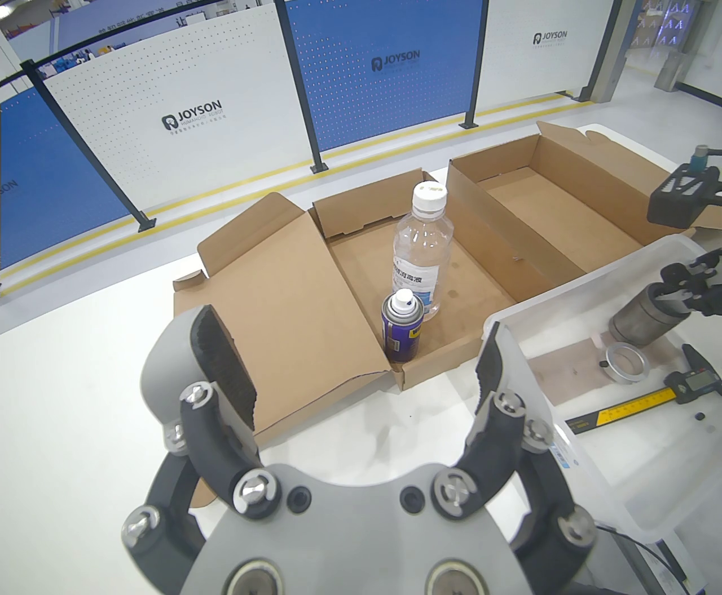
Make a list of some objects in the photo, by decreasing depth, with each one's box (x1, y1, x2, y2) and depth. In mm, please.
metal ring: [599, 342, 650, 384], 302 mm
gray metal cylinder: [609, 283, 689, 348], 290 mm
blue spray can: [381, 288, 424, 363], 264 mm
clear plastic bottle: [392, 181, 454, 320], 263 mm

